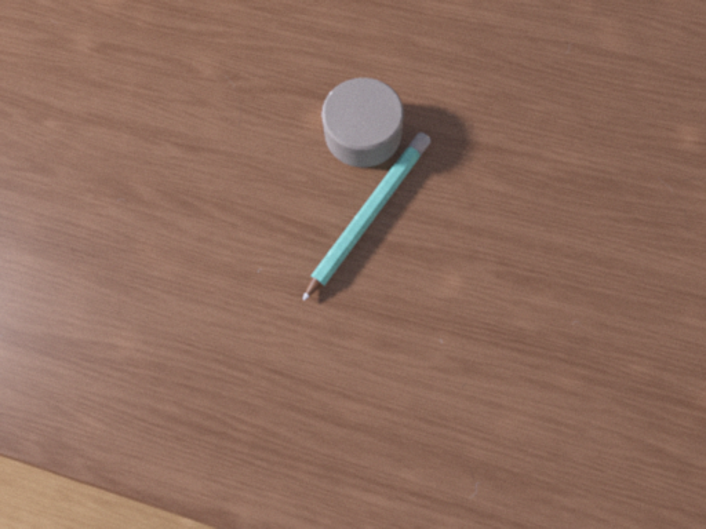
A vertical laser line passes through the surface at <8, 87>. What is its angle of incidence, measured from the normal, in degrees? 0
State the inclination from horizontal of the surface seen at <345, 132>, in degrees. 1
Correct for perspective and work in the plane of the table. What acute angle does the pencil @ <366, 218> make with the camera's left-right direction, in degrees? 55
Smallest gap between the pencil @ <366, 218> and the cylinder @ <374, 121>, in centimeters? 0.5
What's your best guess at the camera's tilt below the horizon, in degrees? 74
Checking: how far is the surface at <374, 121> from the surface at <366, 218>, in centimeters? 5.4
